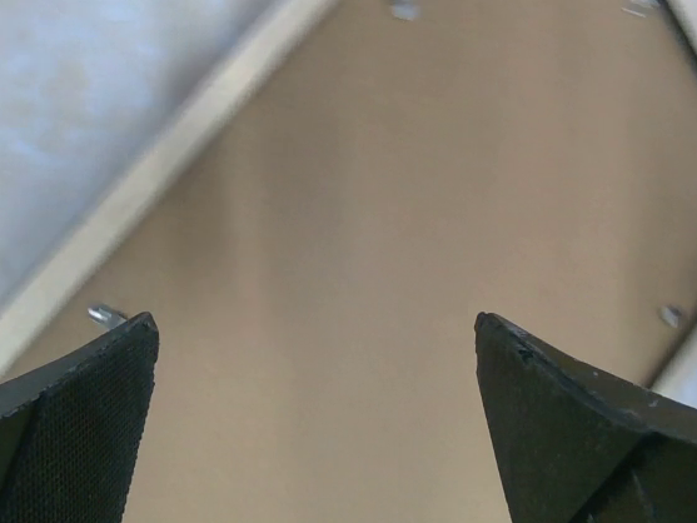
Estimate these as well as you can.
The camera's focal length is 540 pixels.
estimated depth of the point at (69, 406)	92 mm
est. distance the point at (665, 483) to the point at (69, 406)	92 mm
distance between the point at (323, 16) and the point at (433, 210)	109 mm
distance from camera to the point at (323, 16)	244 mm
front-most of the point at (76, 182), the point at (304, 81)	the point at (76, 182)
